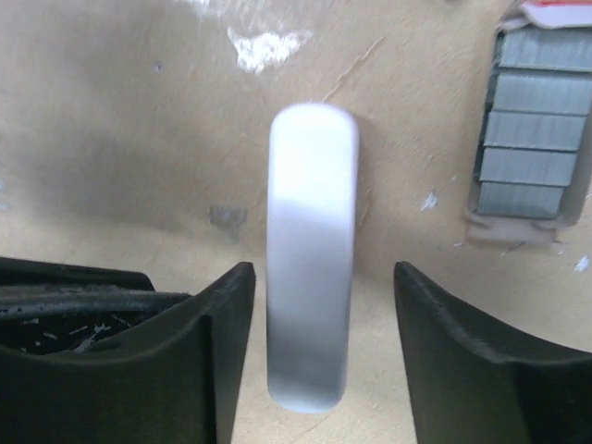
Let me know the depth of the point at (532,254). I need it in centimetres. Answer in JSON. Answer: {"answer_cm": 16.1}
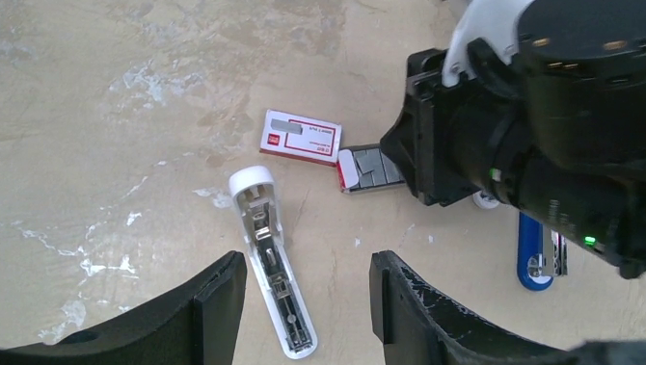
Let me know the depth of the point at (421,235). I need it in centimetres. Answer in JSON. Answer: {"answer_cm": 38.6}
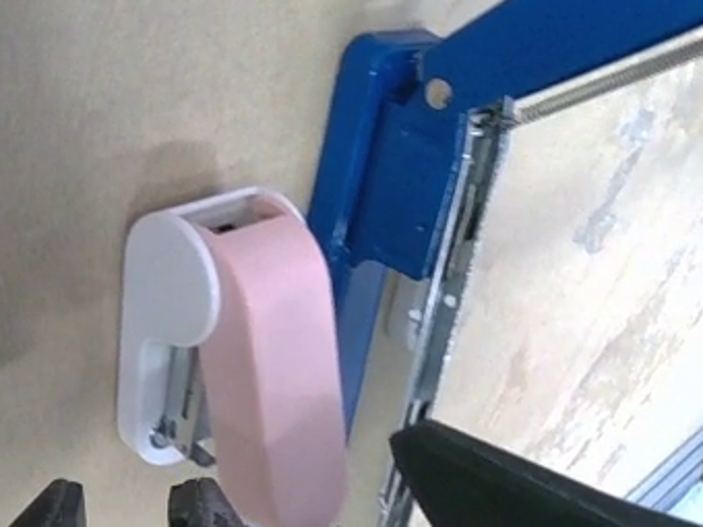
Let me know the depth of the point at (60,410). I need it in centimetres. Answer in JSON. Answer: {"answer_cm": 17.3}
